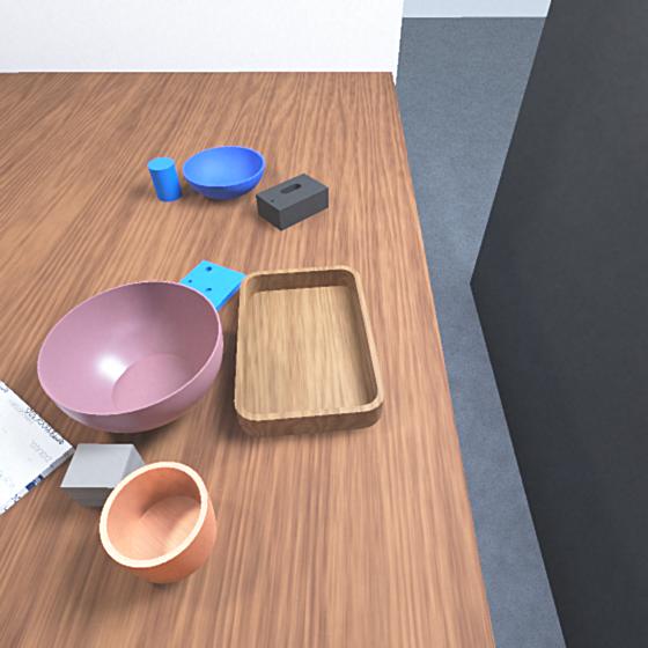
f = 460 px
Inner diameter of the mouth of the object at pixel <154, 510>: 7.2 centimeters
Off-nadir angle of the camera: 43°
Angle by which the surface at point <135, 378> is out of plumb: 90°
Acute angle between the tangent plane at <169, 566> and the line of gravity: 0°
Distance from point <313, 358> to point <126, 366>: 21.0 centimeters
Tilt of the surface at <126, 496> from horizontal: 89°
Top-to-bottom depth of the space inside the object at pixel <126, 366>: 7.7 centimeters
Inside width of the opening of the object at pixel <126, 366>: 16.7 centimeters
